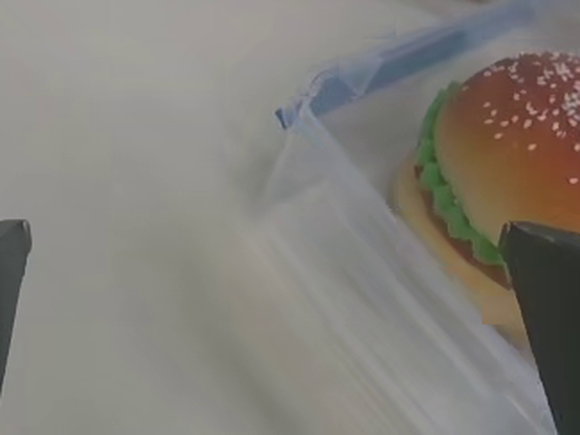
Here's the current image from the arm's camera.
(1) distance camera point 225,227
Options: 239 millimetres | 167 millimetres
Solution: 239 millimetres
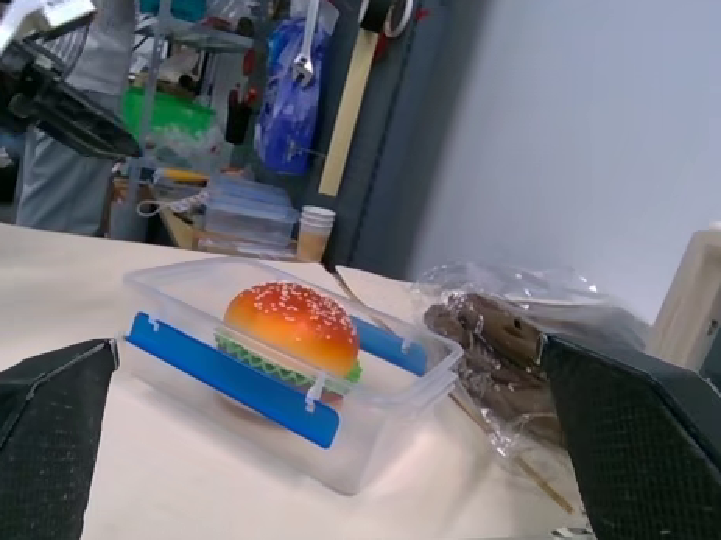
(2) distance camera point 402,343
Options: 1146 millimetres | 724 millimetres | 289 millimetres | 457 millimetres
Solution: 457 millimetres
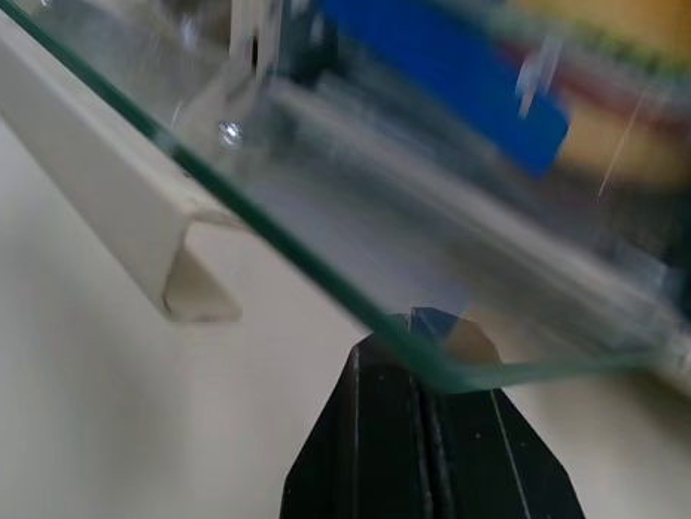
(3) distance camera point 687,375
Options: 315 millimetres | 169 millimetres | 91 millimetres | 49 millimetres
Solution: 169 millimetres
